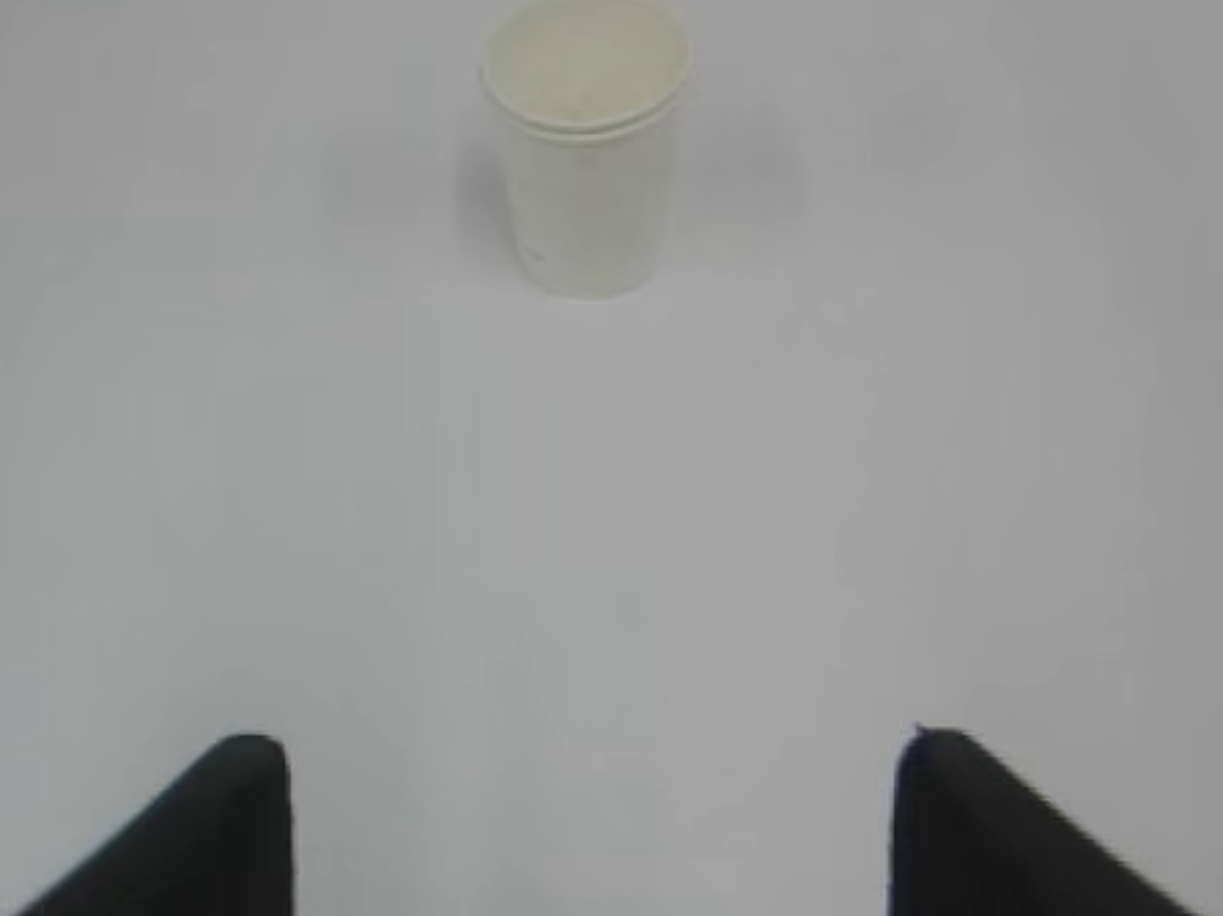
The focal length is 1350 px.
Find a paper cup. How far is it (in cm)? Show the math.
Position in the image: (582, 72)
Endpoints: (501, 130), (669, 155)
Size in pixels = sqrt((669 - 501)**2 + (155 - 130)**2) = 170 px
True size ~ 5.3 cm
Depth = focal length * true size / size in pixels = 1350 * 5.3 / 170 = 42.1 cm
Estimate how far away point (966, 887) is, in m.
0.099
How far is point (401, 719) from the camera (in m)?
0.359
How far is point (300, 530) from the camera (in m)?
0.399
